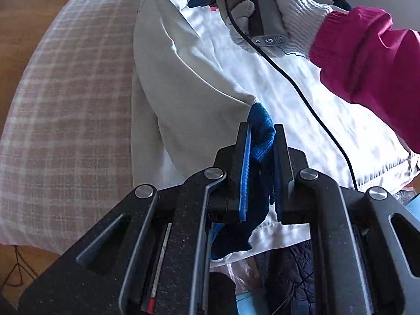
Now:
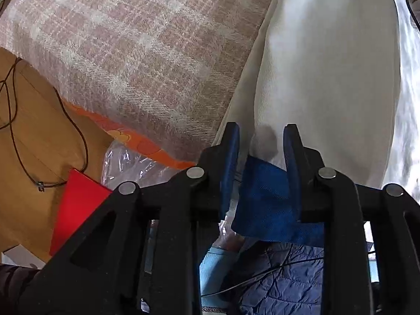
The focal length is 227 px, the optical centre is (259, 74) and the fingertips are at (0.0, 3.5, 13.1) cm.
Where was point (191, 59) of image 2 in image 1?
[103, 168]
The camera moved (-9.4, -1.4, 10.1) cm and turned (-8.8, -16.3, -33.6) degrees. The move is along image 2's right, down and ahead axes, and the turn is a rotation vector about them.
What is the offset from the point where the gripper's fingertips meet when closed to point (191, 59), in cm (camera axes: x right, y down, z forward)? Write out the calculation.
Match in image 1: (103, 168)
Lens distortion: too large to triangulate
Depth by eye ≈ 16.3 cm
Right of the camera ≈ -5.0 cm
Down from the camera ≈ -1.2 cm
Offset = (right, down, depth) - fingertips = (-5.0, -1.2, 16.3) - (0.0, 3.5, 13.1) = (-5.0, -4.7, 3.2) cm
Between the fingers? no
